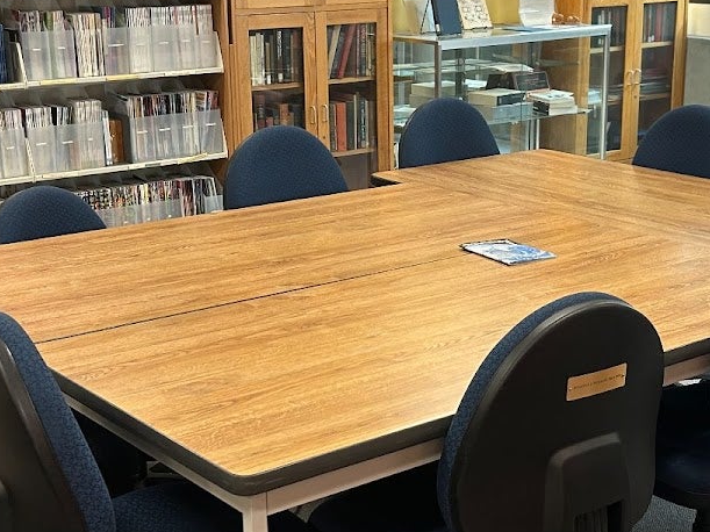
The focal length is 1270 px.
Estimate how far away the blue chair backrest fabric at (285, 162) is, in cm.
397.9
